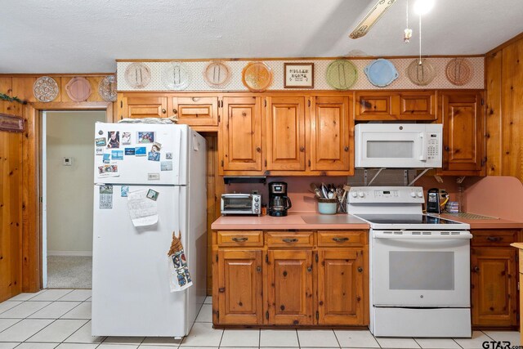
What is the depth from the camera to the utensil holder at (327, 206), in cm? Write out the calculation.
Edges: (317, 206), (338, 206)
True size across the view ≈ 20.7 cm
Apparent size = 338 - 317 = 21 px
Focal length ≈ 270 px
Depth = focal length × true size / apparent size = 270 × 20.7 / 21 = 266.1 cm
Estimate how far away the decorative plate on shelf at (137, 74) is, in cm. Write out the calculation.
Edges: (137, 62), (137, 88)
True size across the view ≈ 24.6 cm
Apparent size = 88 - 62 = 26 px
Depth = focal length × true size / apparent size = 270 × 24.6 / 26 = 255.5 cm
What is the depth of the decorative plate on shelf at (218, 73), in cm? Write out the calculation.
Edges: (203, 74), (231, 74)
True size across the view ≈ 26.4 cm
Apparent size = 231 - 203 = 28 px
Depth = focal length × true size / apparent size = 270 × 26.4 / 28 = 254.6 cm
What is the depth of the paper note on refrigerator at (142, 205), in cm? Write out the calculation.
Edges: (142, 189), (142, 227)
True size across the view ≈ 27.0 cm
Apparent size = 227 - 189 = 38 px
Depth = focal length × true size / apparent size = 270 × 27.0 / 38 = 191.8 cm
